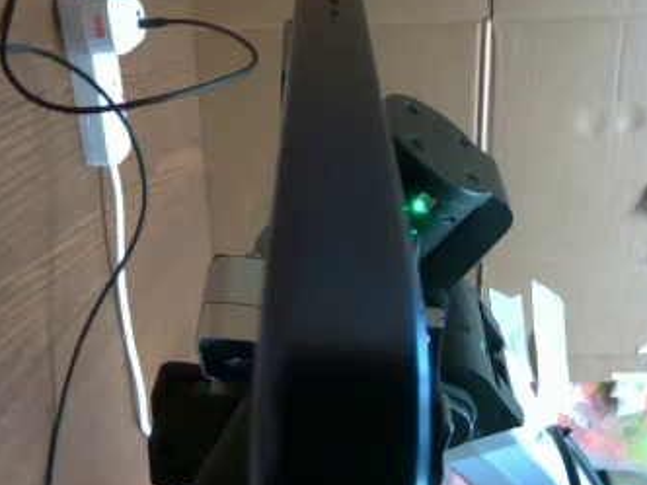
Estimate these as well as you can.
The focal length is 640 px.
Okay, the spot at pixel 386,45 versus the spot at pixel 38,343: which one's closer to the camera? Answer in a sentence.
The nearer one is the spot at pixel 38,343.
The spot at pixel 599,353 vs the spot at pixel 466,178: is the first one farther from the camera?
yes
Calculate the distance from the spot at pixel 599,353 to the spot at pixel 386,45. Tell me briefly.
Approximately 644mm.
